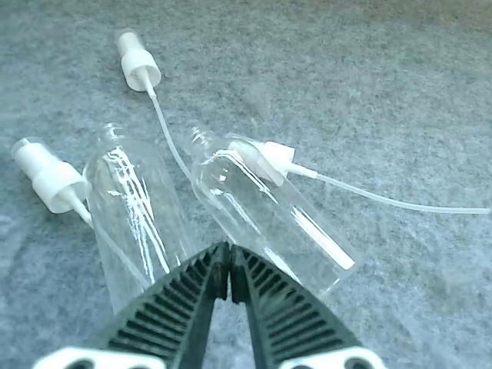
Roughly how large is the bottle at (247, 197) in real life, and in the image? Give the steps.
Real size ≈ 12.0 cm
Edge pixels: (191, 140), (334, 285)
Size in the image = √((334 - 191)² + (285 - 140)²) = 204 px
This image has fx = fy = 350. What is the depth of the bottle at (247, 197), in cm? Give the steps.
Depth = focal length · real size / size in the image = 350 · 12.0 / 204 = 20.6 cm
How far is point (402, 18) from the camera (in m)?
0.318
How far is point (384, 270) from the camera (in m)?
0.188
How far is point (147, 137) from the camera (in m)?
0.219
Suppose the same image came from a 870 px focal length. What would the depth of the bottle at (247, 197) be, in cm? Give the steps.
Depth = focal length · real size / size in the image = 870 · 12.0 / 204 = 51.2 cm
